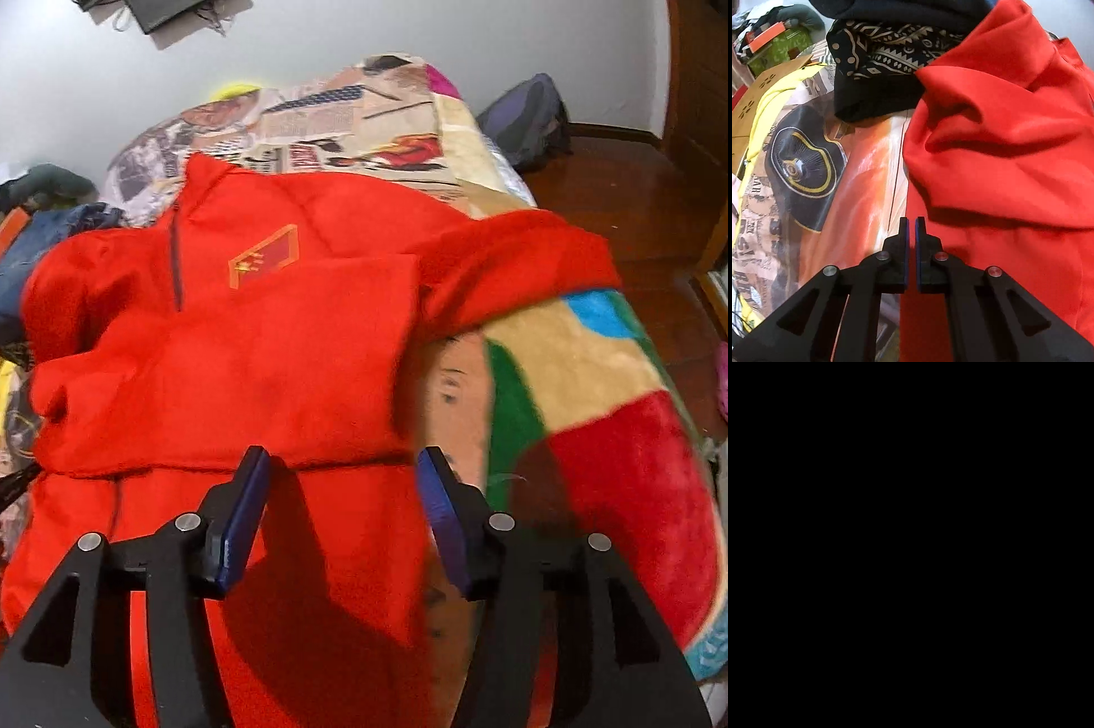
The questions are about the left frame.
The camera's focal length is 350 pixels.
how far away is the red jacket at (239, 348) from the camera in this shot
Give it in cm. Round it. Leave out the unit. 18
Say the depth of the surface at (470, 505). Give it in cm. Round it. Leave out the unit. 8
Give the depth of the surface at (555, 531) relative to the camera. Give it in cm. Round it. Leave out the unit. 11
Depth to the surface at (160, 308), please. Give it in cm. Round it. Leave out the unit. 29
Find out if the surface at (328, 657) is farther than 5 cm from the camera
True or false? true
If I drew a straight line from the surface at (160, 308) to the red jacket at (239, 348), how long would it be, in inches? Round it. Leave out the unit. 7
